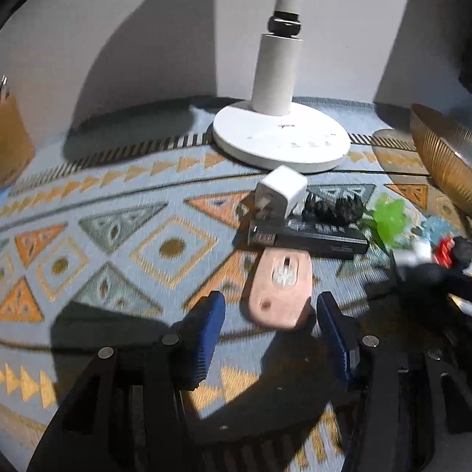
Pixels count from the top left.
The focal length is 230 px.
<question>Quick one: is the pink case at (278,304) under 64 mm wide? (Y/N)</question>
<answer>Y</answer>
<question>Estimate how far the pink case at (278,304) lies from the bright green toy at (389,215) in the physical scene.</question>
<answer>113 mm</answer>
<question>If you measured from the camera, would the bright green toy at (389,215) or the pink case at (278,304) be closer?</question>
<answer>the pink case</answer>
